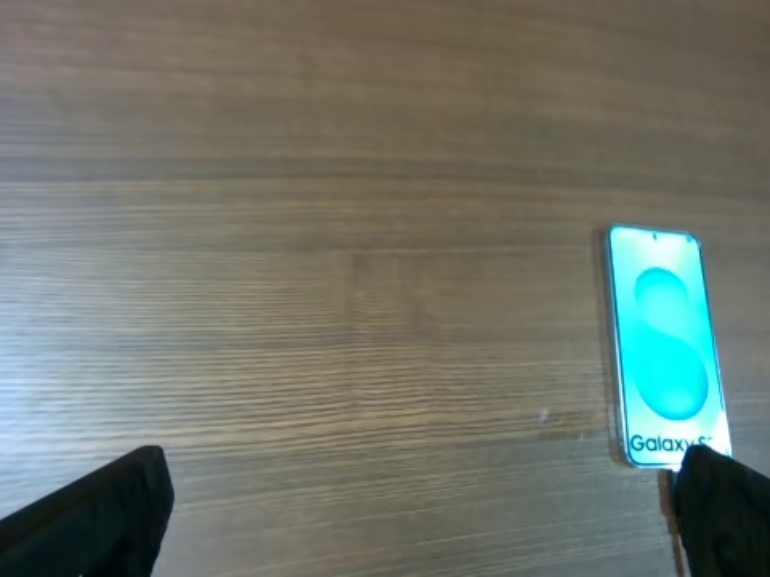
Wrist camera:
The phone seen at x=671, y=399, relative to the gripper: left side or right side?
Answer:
Right
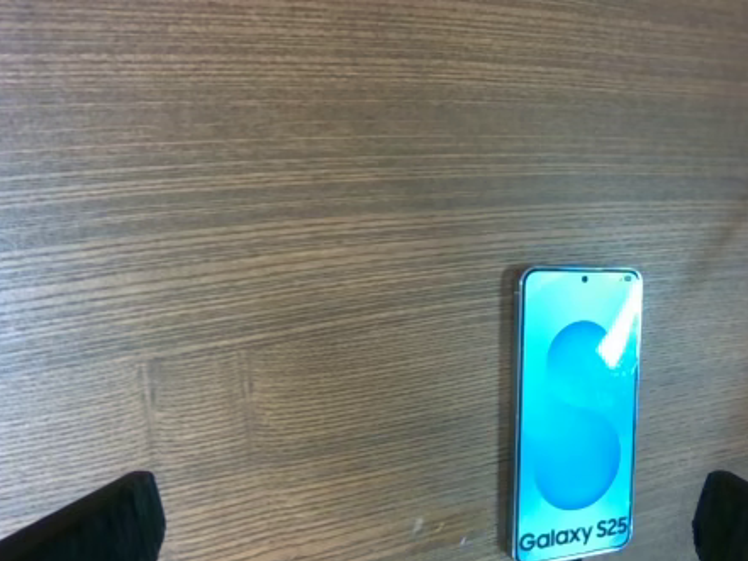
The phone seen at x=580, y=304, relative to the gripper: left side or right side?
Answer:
Right
